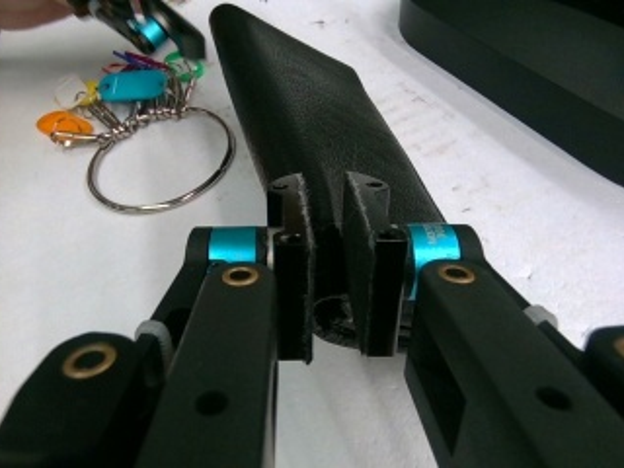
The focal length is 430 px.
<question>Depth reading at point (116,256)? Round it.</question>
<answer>0.20 meters from the camera.</answer>
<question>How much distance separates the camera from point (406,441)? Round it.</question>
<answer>0.14 meters.</answer>
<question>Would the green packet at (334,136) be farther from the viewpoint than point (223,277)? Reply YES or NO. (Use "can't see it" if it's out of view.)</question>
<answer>can't see it</answer>
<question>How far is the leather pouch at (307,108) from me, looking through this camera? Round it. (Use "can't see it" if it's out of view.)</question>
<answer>Roughly 0.17 meters from the viewpoint.</answer>
